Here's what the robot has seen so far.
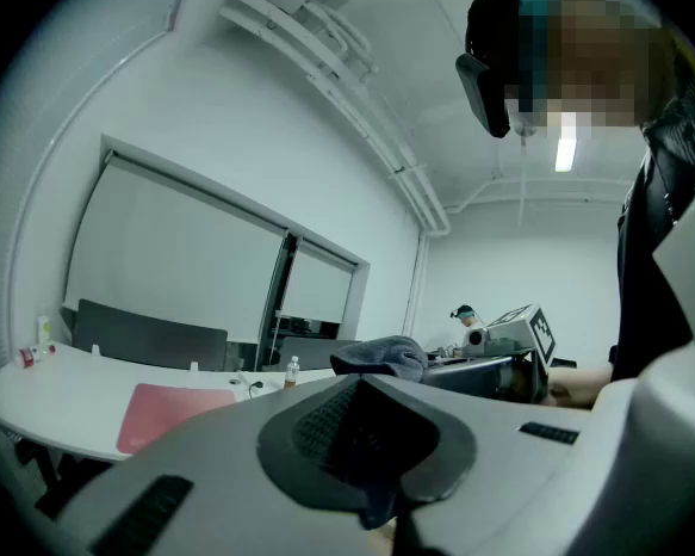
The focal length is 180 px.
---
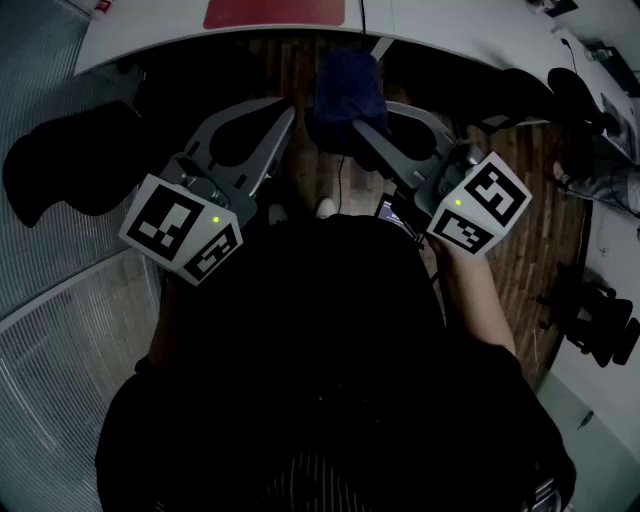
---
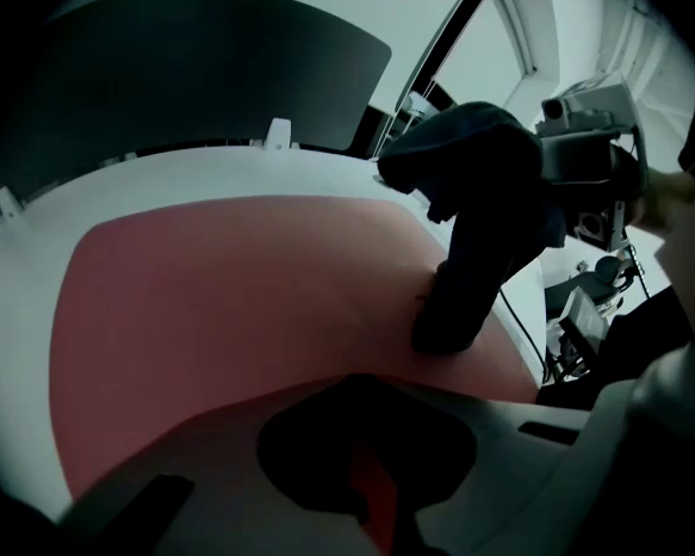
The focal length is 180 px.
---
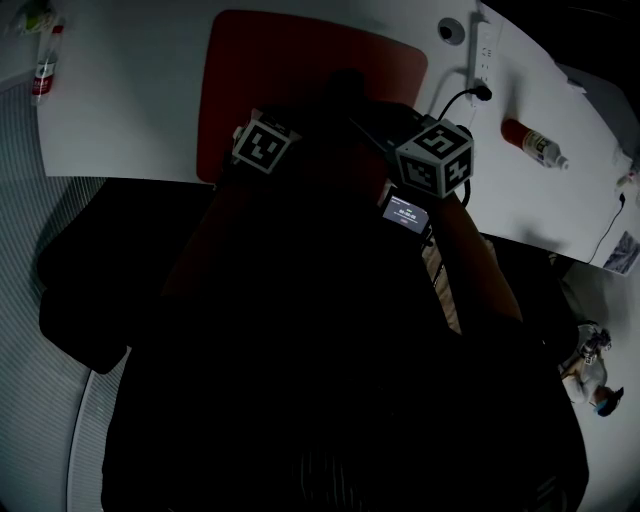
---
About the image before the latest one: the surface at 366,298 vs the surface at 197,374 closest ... the surface at 197,374
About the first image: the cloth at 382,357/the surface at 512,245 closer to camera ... the cloth at 382,357
